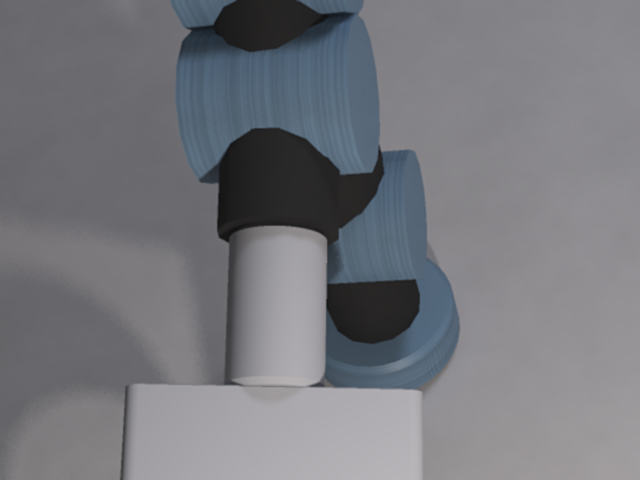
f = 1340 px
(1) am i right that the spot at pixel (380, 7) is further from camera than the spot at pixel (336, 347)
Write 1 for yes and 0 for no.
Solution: 1
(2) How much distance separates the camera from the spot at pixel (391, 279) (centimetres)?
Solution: Roughly 79.3 centimeters
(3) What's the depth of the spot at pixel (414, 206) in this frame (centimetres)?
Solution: Roughly 79.5 centimeters
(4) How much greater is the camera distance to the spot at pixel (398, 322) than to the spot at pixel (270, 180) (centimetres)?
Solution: Roughly 22.2 centimeters
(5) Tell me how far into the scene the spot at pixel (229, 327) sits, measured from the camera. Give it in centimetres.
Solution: Roughly 62.9 centimeters
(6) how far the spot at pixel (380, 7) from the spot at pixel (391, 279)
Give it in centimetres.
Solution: Roughly 38.6 centimeters
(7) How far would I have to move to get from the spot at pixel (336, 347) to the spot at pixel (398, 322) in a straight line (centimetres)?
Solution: Roughly 4.5 centimeters
